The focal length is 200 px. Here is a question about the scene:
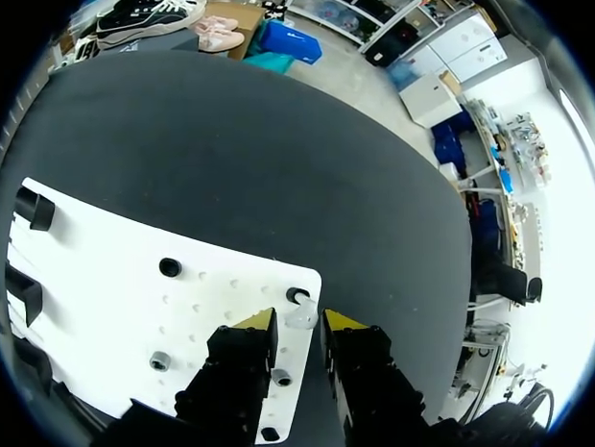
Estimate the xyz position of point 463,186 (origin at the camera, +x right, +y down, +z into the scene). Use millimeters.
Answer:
(1882, -458, 1717)

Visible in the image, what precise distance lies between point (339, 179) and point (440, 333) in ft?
0.880

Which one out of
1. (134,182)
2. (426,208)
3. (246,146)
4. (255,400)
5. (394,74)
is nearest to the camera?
(255,400)

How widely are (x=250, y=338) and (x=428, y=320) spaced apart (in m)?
0.239

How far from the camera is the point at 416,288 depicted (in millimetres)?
198

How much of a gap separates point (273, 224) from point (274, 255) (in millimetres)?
22

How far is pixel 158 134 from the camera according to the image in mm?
117

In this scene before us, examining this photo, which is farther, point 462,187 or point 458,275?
point 462,187

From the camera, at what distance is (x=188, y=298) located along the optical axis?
0.101 meters

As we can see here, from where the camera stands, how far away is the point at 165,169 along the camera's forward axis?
0.116 m

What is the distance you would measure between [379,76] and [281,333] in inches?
110.52

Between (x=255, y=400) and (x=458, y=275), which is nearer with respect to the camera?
(x=255, y=400)

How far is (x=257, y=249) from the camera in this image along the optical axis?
134 mm

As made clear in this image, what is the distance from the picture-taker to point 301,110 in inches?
6.99

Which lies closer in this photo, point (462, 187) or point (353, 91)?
point (353, 91)

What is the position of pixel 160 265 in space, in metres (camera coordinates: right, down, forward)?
(-0.073, 0.022, 0.089)

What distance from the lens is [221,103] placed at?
0.470ft

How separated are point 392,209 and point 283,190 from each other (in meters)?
0.125

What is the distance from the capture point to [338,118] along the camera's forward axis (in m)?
0.197

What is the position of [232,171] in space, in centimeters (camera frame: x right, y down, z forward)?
(-4.6, -3.7, 13.7)

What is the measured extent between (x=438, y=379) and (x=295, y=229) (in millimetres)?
360

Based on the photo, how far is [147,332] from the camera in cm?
8.4

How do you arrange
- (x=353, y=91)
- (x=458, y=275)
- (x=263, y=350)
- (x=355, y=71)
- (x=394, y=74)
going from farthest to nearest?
(x=394, y=74)
(x=355, y=71)
(x=353, y=91)
(x=458, y=275)
(x=263, y=350)
